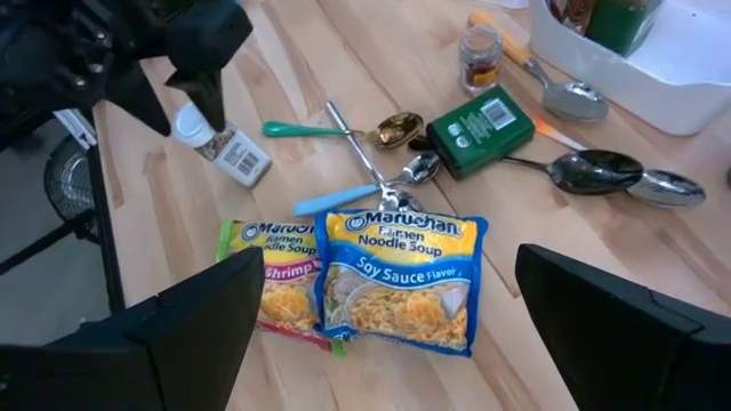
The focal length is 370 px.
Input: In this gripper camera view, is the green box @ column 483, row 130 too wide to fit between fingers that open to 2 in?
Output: Yes
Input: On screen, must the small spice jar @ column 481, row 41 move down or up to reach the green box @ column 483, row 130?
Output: down
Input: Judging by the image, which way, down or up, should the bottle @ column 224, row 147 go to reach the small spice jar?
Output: up
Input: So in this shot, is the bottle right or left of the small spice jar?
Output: left
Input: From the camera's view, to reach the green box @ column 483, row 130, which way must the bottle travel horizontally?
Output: right
